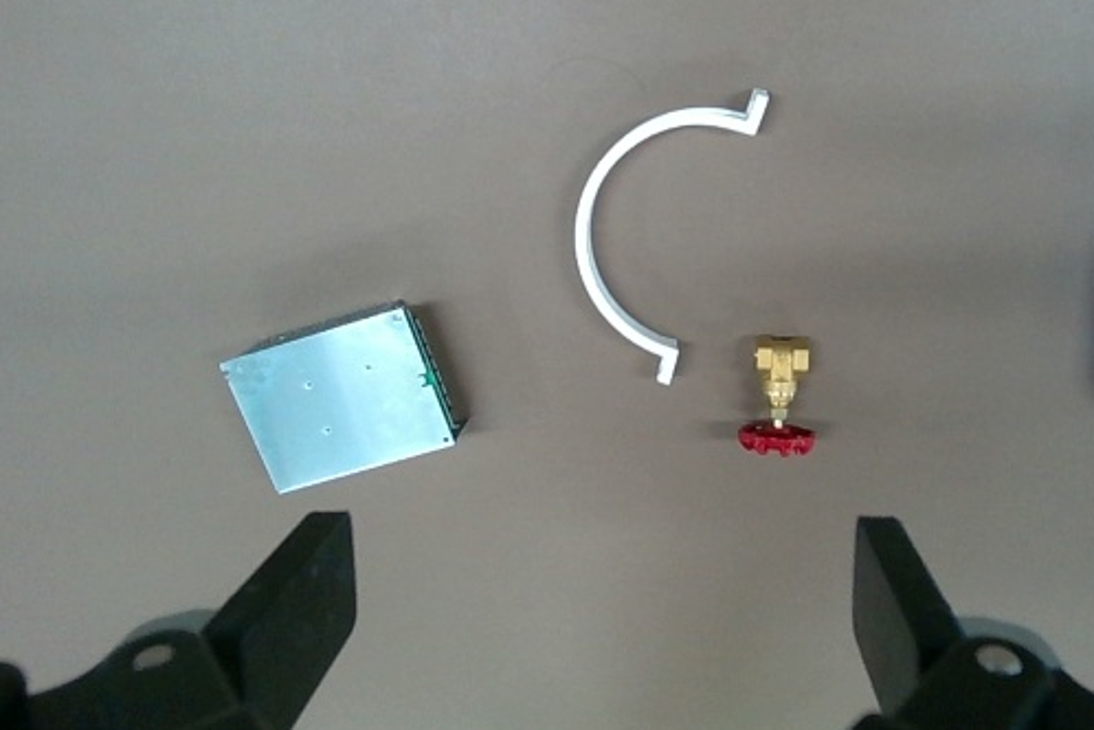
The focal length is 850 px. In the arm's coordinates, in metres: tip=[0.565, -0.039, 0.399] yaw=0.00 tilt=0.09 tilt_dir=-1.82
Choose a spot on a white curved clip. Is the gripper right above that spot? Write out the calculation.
White curved clip: at (745, 122)
Spot straight below the gripper: (654, 228)
Offset right in the picture ≈ 0.058 m
Offset up in the picture ≈ 0.069 m
Picture right, in the arm's axes = (cos(yaw), sin(yaw)) = (cos(0.00), sin(0.00)) = (1.000, 0.000)
Picture up, in the arm's axes = (-sin(yaw), cos(yaw)) = (0.000, 1.000)
Move = offset right * picture right + offset up * picture up = 0.058 * (1.000, 0.000) + 0.069 * (0.000, 1.000) = (0.058, 0.069) m
New position = tip + move = (0.565, -0.039) + (0.058, 0.069) = (0.623, 0.030) m
Length of the move = sqrt(0.058^2 + 0.069^2) = 0.090 m
Lined up (within 0.02 m)? 0.090 >= 0.02, so no
